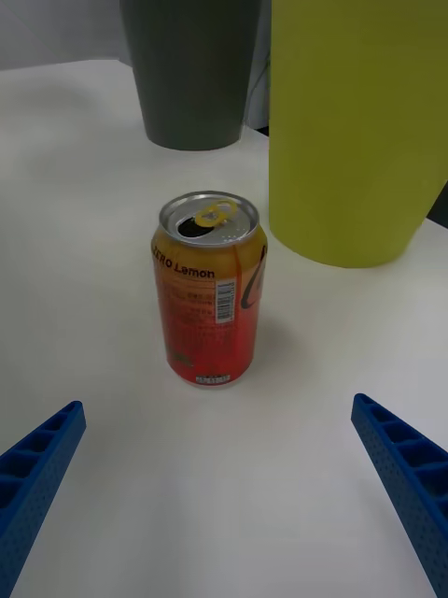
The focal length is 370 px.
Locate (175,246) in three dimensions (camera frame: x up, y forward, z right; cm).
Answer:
(2.9, 18.9, -2.3)

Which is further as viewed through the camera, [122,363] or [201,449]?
[122,363]

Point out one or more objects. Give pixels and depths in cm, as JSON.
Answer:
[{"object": "can", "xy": [208, 289], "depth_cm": 19.5}]

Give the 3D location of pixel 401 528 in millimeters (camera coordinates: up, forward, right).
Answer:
(-128, 205, 103)

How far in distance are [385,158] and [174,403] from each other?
24.3 centimetres

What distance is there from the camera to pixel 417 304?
33.3 centimetres

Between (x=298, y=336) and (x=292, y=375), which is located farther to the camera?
(x=298, y=336)

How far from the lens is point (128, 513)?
0.669 ft

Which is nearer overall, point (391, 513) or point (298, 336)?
point (391, 513)

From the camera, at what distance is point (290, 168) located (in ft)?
1.098

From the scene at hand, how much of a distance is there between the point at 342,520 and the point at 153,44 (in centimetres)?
54.9

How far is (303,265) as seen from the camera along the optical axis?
1.220 ft

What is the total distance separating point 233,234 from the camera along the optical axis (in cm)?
19.2

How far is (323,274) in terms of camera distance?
1.189 feet

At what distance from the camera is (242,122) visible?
0.586m

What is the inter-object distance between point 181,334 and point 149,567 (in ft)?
0.408

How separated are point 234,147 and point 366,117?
1.142ft

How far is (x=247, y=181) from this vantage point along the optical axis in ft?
1.636
